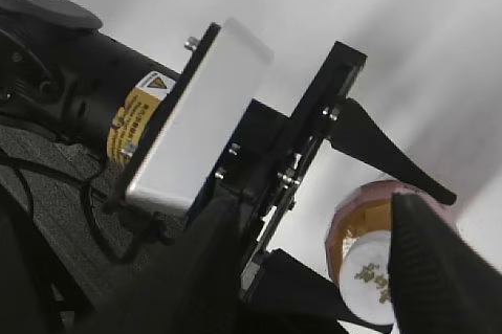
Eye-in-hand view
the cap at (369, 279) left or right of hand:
right
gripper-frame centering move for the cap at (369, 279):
19 mm right, 48 mm down
